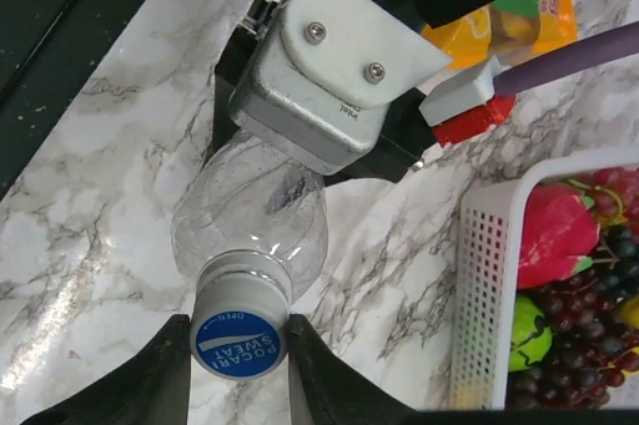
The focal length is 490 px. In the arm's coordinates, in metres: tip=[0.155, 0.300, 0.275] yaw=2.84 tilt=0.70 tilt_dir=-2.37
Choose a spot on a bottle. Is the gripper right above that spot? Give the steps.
Bottle: at (250, 233)
Spot straight below the gripper: (240, 326)
Gap right in the picture ~ 0.014 m
Gap up in the picture ~ 0.022 m
Picture right, in the arm's axes = (cos(yaw), sin(yaw)) = (cos(2.84), sin(2.84)) = (-0.955, 0.297)
Picture up, in the arm's axes = (-sin(yaw), cos(yaw)) = (-0.297, -0.955)
Move = gap right * picture right + gap up * picture up = 0.014 * (-0.955, 0.297) + 0.022 * (-0.297, -0.955) = (-0.020, -0.017) m
New position = tip + move = (0.155, 0.300) + (-0.020, -0.017) = (0.135, 0.283) m
Length of the move = sqrt((-0.020)**2 + (-0.017)**2) = 0.026 m
Lined up (within 0.02 m)? 0.026 >= 0.02, so no
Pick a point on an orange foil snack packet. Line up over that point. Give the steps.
Orange foil snack packet: at (527, 23)
Spot straight below the gripper: (240, 326)
Gap right in the picture ~ 0.297 m
Gap up in the picture ~ 0.134 m
Picture right, in the arm's axes = (cos(yaw), sin(yaw)) = (cos(2.84), sin(2.84)) = (-0.955, 0.297)
Picture up, in the arm's axes = (-sin(yaw), cos(yaw)) = (-0.297, -0.955)
Move = gap right * picture right + gap up * picture up = 0.297 * (-0.955, 0.297) + 0.134 * (-0.297, -0.955) = (-0.323, -0.040) m
New position = tip + move = (0.155, 0.300) + (-0.323, -0.040) = (-0.168, 0.260) m
Length of the move = sqrt((-0.323)**2 + (-0.040)**2) = 0.325 m
Lined up already (within 0.02 m)? 0.325 >= 0.02, so no
